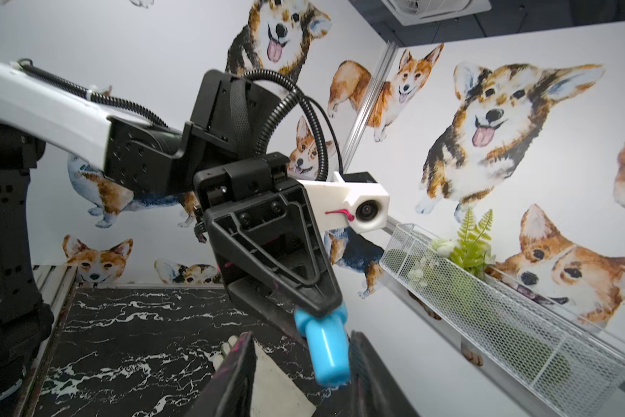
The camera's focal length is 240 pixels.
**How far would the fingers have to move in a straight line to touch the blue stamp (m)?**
approx. 0.013 metres

